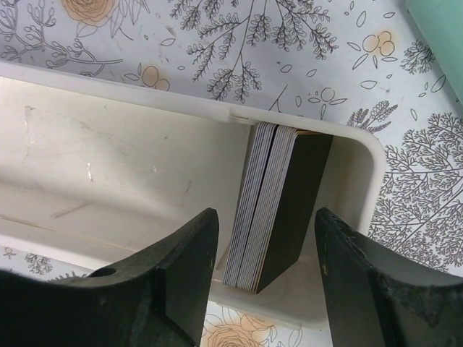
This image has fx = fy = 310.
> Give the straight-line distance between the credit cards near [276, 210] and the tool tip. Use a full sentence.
The distance from the fingertips to the credit cards near [276, 210] is 0.7 centimeters.
